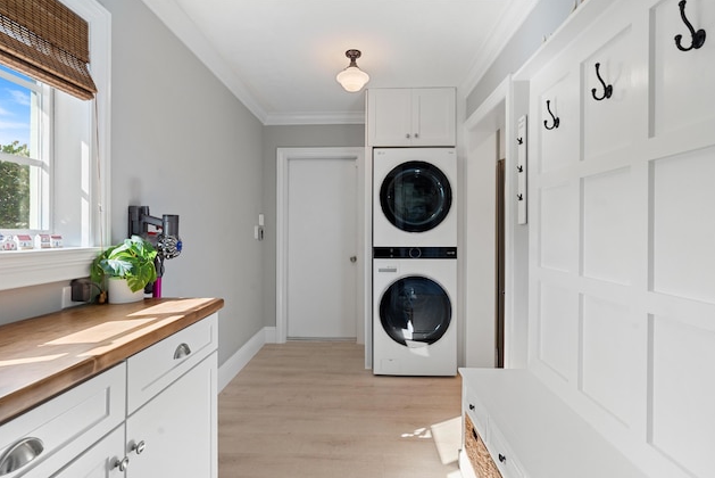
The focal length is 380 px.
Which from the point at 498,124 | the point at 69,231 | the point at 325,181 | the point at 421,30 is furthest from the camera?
the point at 325,181

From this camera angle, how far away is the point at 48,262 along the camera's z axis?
1.26m

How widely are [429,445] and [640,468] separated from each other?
1272mm

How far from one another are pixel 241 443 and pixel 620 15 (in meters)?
2.57

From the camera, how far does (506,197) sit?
7.08 feet

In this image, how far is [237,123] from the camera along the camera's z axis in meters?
3.23

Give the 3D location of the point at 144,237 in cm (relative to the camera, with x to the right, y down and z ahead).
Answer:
(-98, -1, 176)

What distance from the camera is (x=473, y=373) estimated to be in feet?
6.04

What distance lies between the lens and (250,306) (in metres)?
3.62

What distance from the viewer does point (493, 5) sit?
2038mm

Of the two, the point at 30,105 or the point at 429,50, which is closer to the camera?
the point at 30,105

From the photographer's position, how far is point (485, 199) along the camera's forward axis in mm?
3186

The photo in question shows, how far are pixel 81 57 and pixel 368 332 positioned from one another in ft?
8.69

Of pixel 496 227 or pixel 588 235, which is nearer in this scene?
pixel 588 235

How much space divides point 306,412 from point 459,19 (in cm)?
261

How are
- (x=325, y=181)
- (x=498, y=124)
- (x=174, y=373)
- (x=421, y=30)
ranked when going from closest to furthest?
(x=174, y=373) < (x=421, y=30) < (x=498, y=124) < (x=325, y=181)

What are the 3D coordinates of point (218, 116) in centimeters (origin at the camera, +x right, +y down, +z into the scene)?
(-103, -90, 282)

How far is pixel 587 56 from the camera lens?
1.38 m

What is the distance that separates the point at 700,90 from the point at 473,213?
2.30 meters

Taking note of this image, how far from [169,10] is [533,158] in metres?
2.02

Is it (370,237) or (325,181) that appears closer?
(370,237)

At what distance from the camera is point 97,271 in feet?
4.73

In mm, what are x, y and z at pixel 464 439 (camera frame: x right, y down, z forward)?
(538, 1010, 1914)
